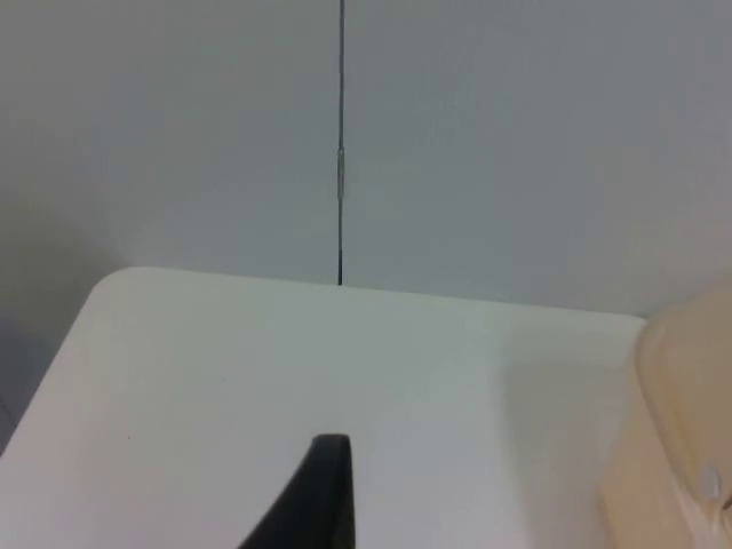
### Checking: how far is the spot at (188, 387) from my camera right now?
549 mm

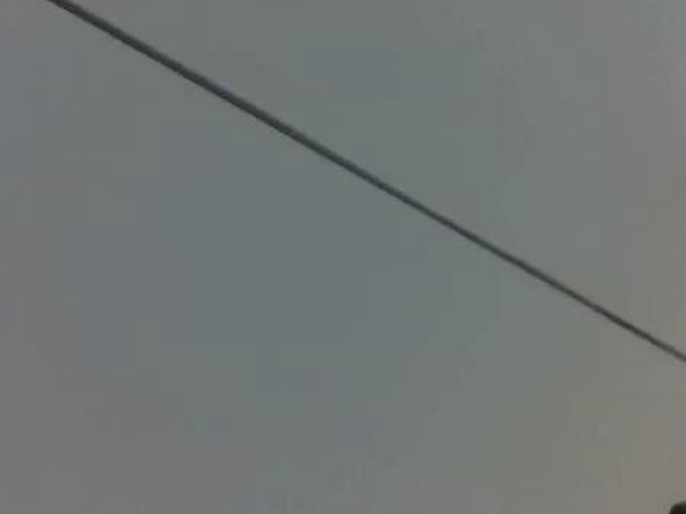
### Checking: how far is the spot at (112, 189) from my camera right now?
299 mm

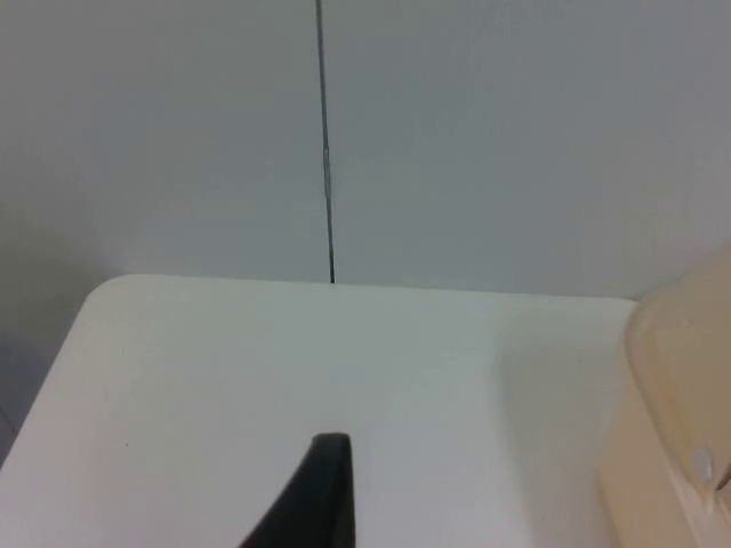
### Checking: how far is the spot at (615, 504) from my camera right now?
454 mm

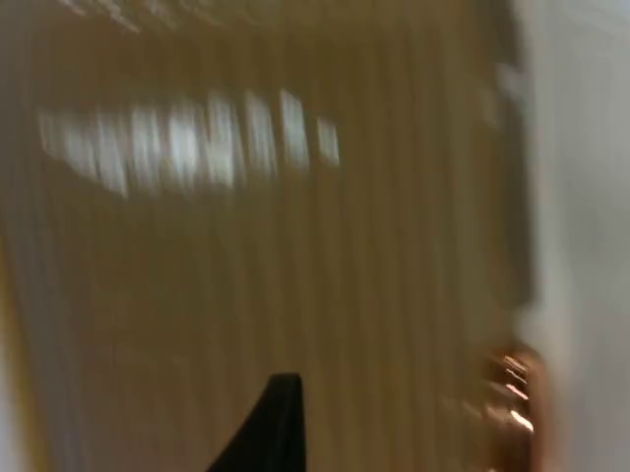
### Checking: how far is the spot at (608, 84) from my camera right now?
264 mm

